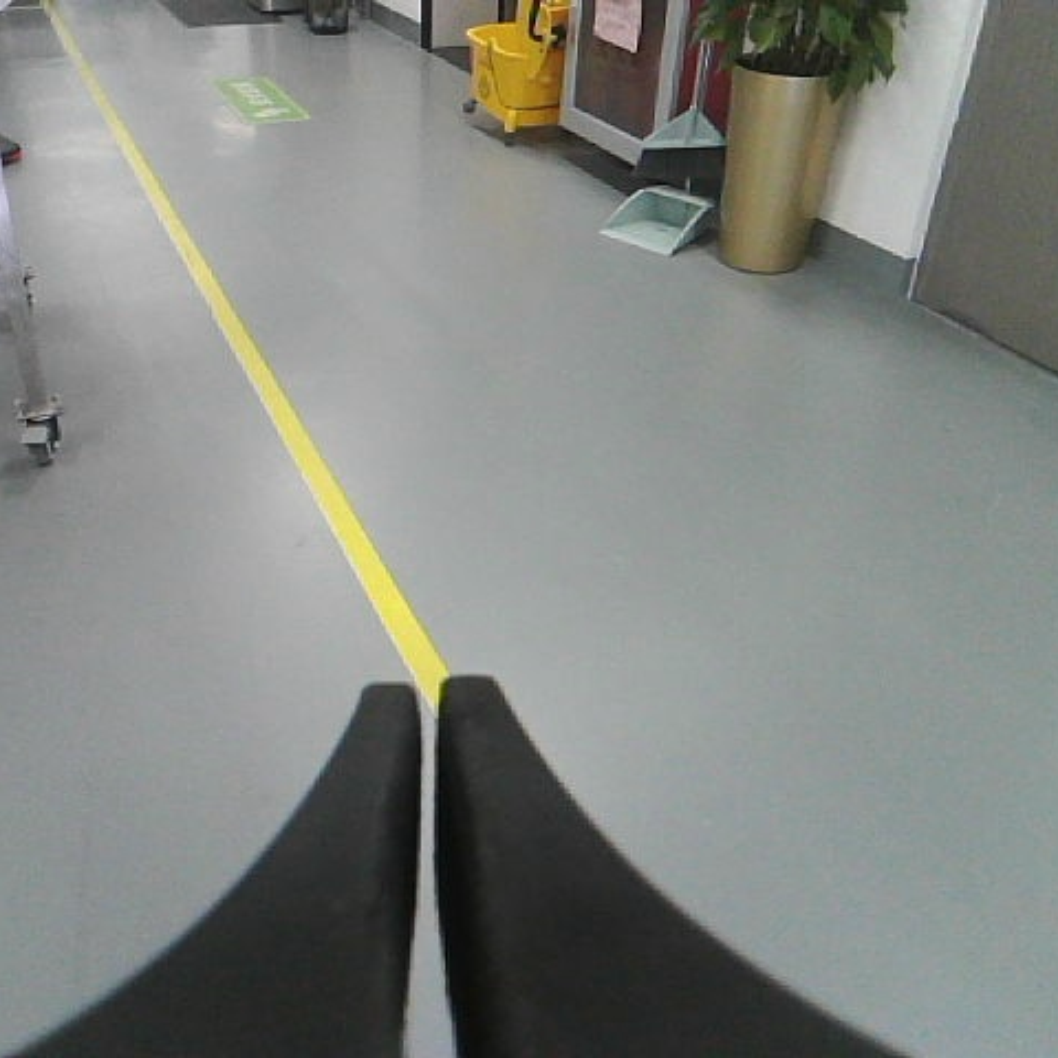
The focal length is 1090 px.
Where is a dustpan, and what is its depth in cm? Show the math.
Location: (655, 217)
Edge pixels: (618, 205), (706, 234)
Size in pixels = √((706 − 618)² + (234 − 205)²) = 93 px
Actual size ≈ 27.9 cm
Distance from the camera = focal length × actual size ÷ size in pixels = 1090 × 27.9 ÷ 93 = 327.0 cm
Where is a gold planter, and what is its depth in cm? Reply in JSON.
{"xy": [772, 166], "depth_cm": 284.6}
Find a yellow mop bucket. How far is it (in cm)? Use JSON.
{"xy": [516, 73], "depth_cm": 392.1}
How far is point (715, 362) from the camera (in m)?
2.522
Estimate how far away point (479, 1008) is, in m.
0.071
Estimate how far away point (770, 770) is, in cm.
146.3
